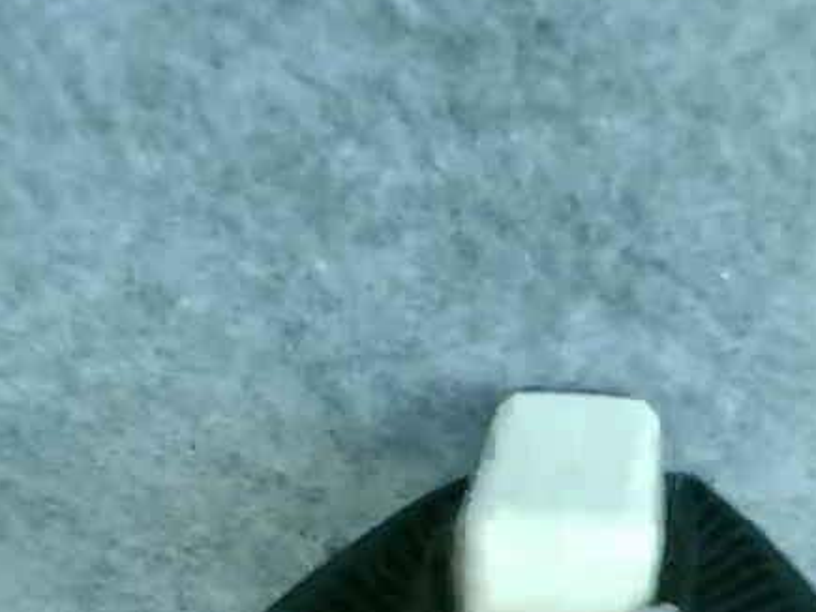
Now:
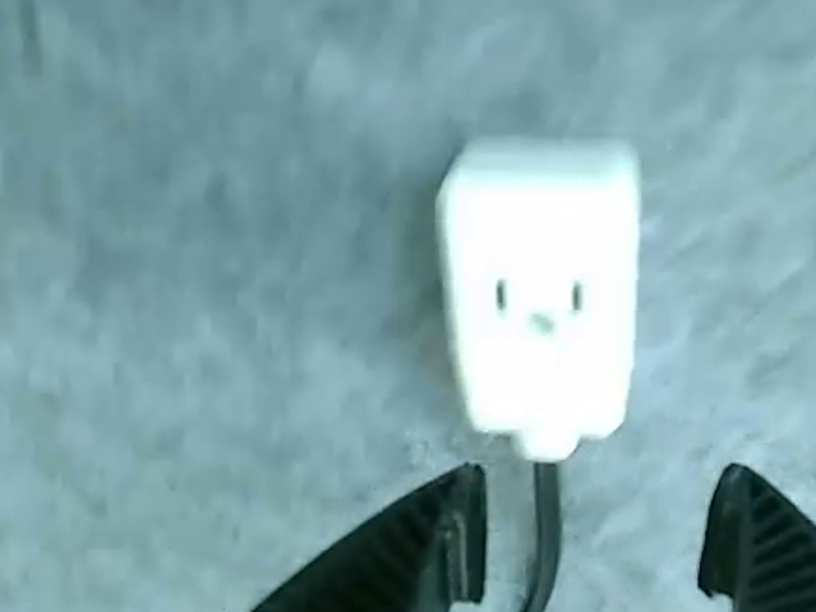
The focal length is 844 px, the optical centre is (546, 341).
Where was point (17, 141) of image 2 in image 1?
out of view
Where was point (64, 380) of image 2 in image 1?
out of view
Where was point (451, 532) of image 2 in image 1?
on the gripper
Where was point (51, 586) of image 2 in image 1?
out of view
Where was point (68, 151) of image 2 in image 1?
out of view
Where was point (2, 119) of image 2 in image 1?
out of view
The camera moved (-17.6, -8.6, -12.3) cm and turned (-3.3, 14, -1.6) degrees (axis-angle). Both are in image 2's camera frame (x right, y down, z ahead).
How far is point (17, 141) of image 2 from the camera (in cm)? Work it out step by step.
Match in image 1: out of view, so can't triangulate
Depth by eye ~ 14.1 cm
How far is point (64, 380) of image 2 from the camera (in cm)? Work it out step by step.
Match in image 1: out of view, so can't triangulate
Depth by eye ~ 16.6 cm
